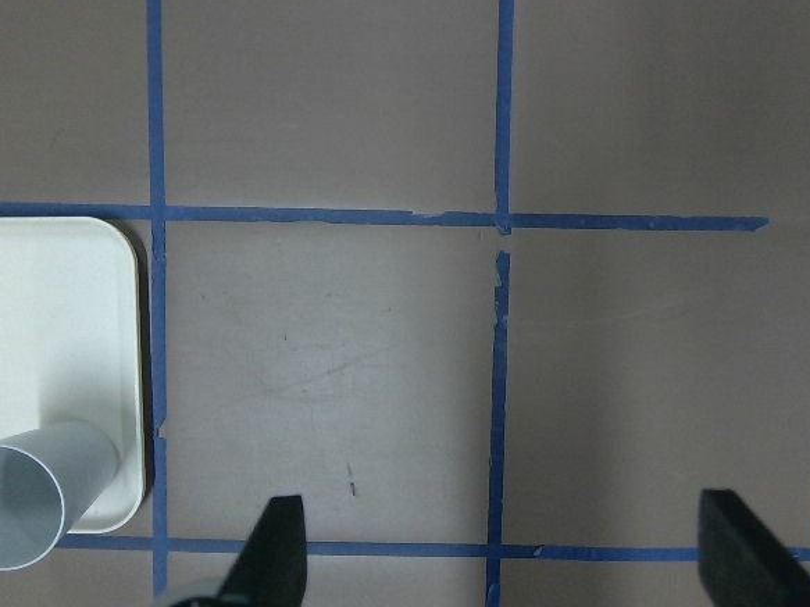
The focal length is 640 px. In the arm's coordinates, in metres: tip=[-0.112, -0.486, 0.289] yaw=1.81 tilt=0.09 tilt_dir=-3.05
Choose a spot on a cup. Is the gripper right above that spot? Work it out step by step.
Cup: at (57, 467)
Where the gripper would land: (464, 346)
Error right in the image ~ -0.248 m
Error up in the image ~ -0.059 m
Image right, in the arm's axes = (cos(yaw), sin(yaw)) = (cos(1.81), sin(1.81)) = (-0.237, 0.972)
Image up, in the arm's axes = (-sin(yaw), cos(yaw)) = (-0.972, -0.237)
Move = error right * image right + error up * image up = -0.248 * (-0.237, 0.972) + (-0.059) * (-0.972, -0.237) = (0.116, -0.227) m
Target = tip + move = (-0.112, -0.486) + (0.116, -0.227) = (0.004, -0.713) m
Length of the move = sqrt(0.116**2 + (-0.227)**2) = 0.255 m
Lined up (within 0.02 m)? 0.255 >= 0.02, so no
